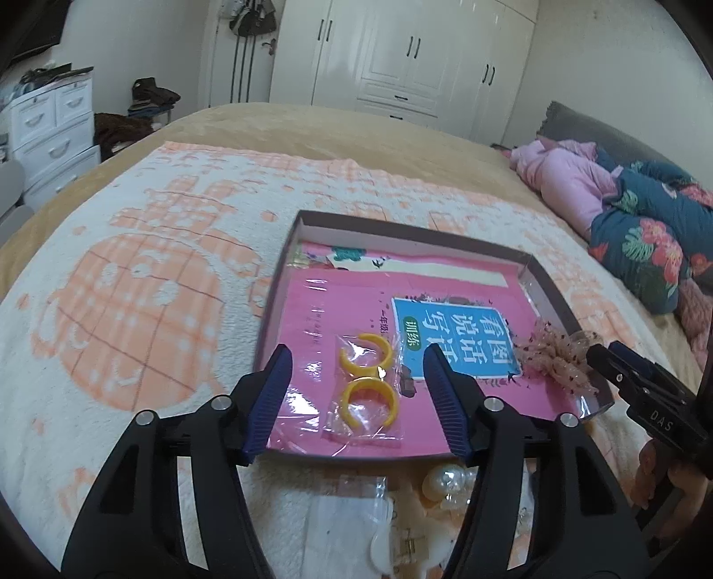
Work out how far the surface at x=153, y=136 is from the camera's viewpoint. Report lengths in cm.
57.1 cm.
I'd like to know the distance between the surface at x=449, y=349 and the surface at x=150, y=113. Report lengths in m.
2.228 m.
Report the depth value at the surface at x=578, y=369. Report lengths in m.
0.183 m.
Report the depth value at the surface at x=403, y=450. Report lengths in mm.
150 mm.
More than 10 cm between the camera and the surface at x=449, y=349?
Yes.
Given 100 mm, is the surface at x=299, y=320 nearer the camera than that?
No.
